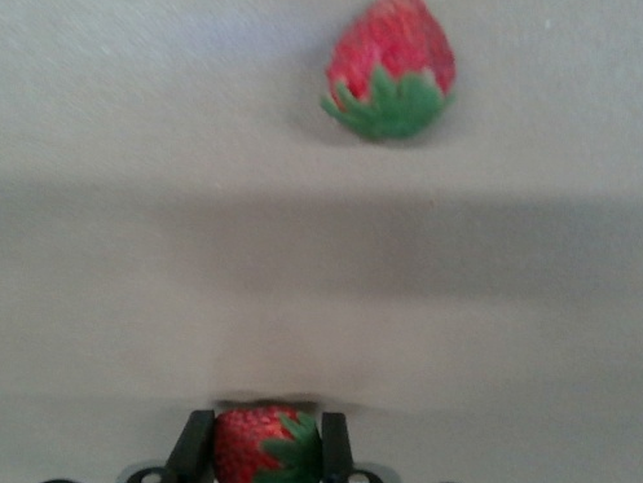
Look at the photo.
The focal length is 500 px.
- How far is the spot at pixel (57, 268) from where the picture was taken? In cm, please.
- 15.0 cm
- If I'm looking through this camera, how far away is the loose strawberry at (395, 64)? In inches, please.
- 4.4 in
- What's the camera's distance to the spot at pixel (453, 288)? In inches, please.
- 6.0 in
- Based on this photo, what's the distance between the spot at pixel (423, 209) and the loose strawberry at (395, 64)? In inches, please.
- 1.9 in
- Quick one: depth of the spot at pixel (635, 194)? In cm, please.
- 14.8 cm
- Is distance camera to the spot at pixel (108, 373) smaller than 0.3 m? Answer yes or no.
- yes
